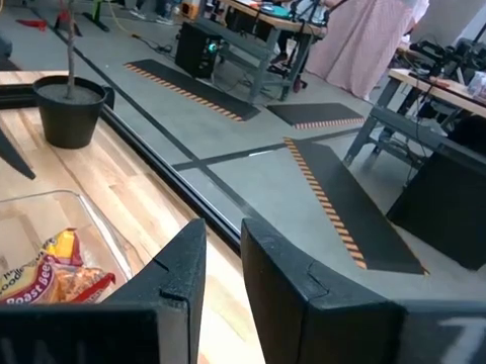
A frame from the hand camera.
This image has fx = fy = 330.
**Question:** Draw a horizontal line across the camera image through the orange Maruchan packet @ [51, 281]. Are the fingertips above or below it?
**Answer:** Above.

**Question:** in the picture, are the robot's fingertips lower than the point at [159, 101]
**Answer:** Yes.

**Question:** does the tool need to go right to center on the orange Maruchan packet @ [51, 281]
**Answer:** No.

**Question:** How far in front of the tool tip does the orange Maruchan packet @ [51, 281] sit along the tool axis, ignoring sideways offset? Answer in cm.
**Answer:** About 15.4 cm.

